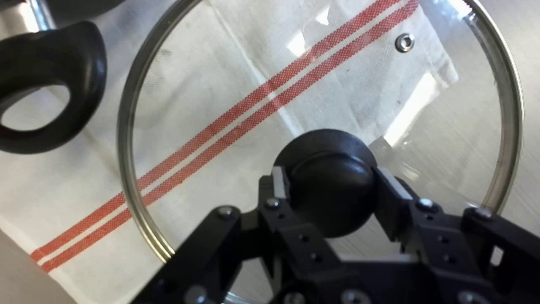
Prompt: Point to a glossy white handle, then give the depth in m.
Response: I can't tell, because I don't see any glossy white handle.

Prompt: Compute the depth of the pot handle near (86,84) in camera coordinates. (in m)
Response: 0.152 metres.

